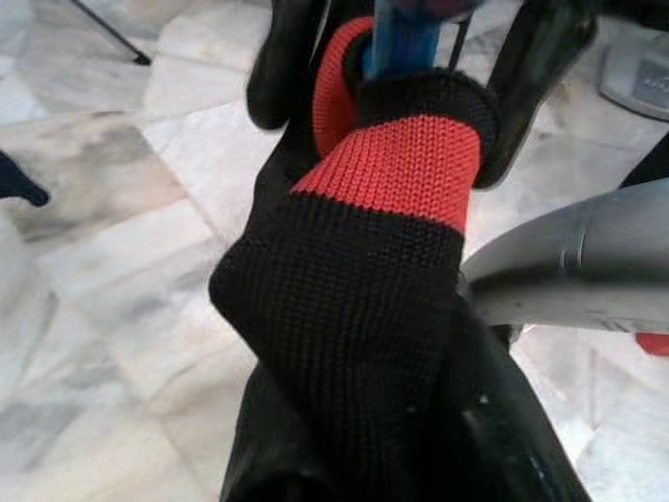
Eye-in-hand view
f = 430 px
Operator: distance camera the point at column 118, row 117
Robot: Roughly 96.8 cm from the viewpoint.
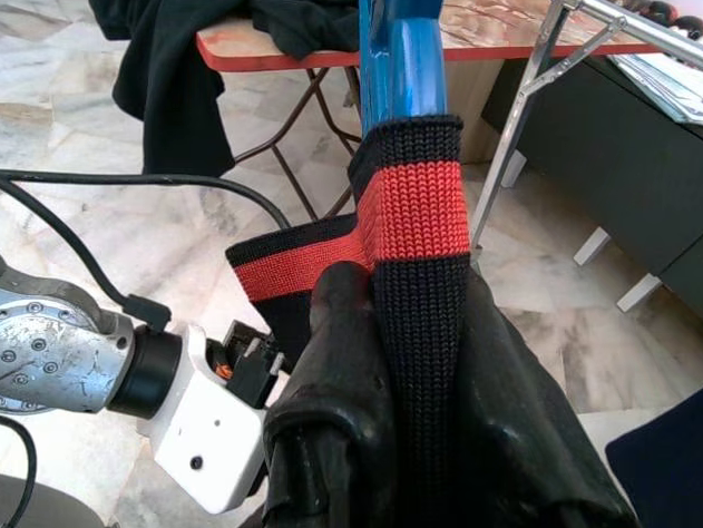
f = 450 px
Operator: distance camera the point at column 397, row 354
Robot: Roughly 6.3 cm from the viewpoint.
